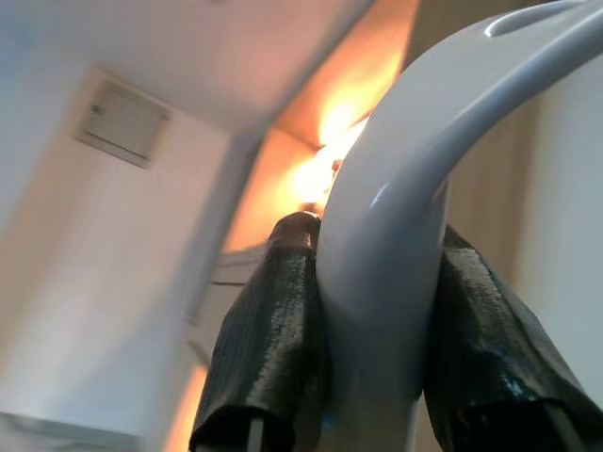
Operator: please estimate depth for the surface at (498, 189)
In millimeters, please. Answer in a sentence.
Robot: The camera sees the surface at (498, 189) at a depth of 865 millimeters.
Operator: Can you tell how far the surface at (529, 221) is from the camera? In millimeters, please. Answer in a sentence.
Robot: The camera is separated from the surface at (529, 221) by 860 millimeters.
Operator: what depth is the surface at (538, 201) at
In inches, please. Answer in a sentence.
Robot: The depth of the surface at (538, 201) is 33.9 inches.
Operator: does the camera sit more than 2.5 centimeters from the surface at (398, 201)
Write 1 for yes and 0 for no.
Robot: 1
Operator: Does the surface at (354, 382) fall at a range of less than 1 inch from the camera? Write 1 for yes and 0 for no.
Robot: 0
